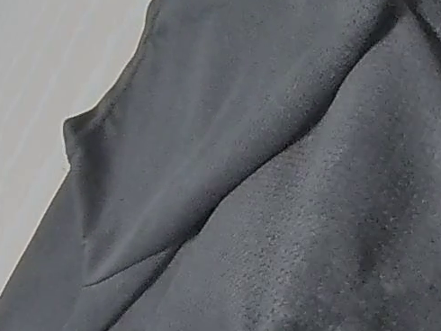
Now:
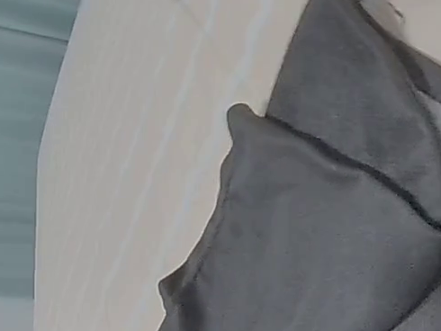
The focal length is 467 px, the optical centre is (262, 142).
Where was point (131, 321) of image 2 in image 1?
[29, 198]
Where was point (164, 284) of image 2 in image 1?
[69, 125]
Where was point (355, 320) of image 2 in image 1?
[277, 106]
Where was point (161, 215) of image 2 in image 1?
[76, 83]
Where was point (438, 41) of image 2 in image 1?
out of view
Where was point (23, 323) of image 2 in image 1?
out of view
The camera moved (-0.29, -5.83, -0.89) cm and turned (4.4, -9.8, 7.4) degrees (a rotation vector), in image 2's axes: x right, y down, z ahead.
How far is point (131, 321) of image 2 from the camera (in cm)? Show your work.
Same point in image 1: (29, 198)
Lens distortion: too large to triangulate
Depth: about 37.6 cm
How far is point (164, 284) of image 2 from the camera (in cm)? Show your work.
Same point in image 1: (69, 125)
Lens distortion: too large to triangulate
Depth: about 25.0 cm
